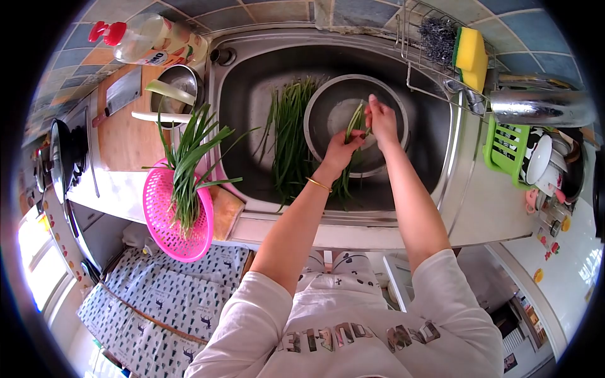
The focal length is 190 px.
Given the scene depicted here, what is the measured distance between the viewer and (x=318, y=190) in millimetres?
364

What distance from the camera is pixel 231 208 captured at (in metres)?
0.40

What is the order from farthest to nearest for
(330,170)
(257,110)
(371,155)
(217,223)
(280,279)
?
(371,155) → (257,110) → (217,223) → (330,170) → (280,279)

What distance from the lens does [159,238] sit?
0.36 m

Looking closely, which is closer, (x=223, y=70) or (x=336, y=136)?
(x=223, y=70)

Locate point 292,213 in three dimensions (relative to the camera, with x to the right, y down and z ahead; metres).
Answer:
(-0.034, 0.033, 0.331)

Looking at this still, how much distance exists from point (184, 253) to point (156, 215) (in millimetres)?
124

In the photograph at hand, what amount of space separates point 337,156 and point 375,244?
237mm

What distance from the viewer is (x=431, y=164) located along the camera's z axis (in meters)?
0.42

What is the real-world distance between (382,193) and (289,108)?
0.33 meters

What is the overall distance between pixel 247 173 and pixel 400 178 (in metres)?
0.38

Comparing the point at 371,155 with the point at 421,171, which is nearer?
the point at 421,171

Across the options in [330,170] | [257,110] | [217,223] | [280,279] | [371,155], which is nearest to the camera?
[280,279]

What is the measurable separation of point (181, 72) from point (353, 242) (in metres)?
0.54

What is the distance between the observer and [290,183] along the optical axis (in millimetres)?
503

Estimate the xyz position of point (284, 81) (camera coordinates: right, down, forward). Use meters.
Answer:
(-0.075, -0.305, 0.457)

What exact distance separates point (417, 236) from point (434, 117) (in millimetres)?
293

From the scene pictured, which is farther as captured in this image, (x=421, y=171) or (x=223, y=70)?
(x=421, y=171)

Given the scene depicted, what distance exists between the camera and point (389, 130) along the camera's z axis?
363 mm

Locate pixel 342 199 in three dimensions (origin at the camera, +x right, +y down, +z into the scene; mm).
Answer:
(74, 13, 472)

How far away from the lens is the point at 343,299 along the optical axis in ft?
1.53

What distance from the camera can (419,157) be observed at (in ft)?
1.52

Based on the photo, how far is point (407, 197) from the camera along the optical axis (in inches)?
12.91
